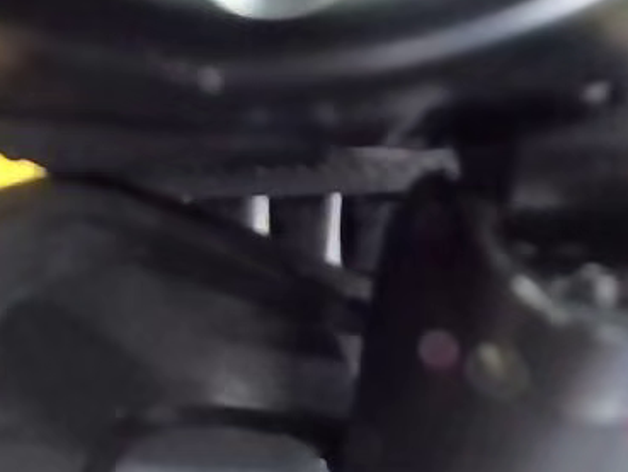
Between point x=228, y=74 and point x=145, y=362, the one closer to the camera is point x=228, y=74.
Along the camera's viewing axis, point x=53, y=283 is 7.0 cm out.
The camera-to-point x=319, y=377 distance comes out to 7.7 cm.
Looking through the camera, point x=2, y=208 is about 6.8 cm away.
